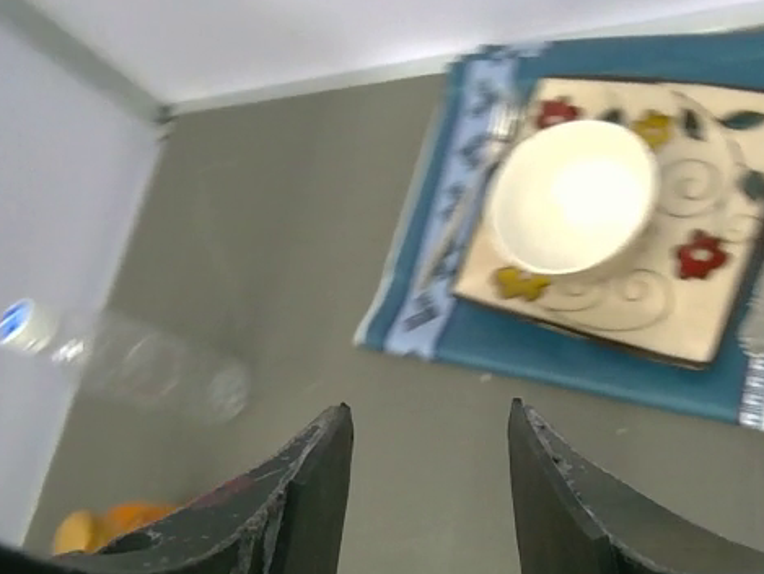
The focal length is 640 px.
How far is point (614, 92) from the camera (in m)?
0.51
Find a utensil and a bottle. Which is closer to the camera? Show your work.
Utensil: at (505, 113), depth ≈ 56.7 cm
Bottle: at (118, 357), depth ≈ 49.5 cm
Depths: 49.5 < 56.7
Closer to the camera: bottle
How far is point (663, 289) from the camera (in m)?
0.45
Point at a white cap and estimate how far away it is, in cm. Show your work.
Pixel: (28, 325)
Edges: (15, 350), (37, 306)
Span in pixels = √((37 - 15)² + (350 - 306)²) = 49 px
Actual span ≈ 3.4 cm
Depth = focal length · actual span / span in pixels = 640 · 3.4 / 49 = 44.4 cm
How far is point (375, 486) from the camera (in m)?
0.51
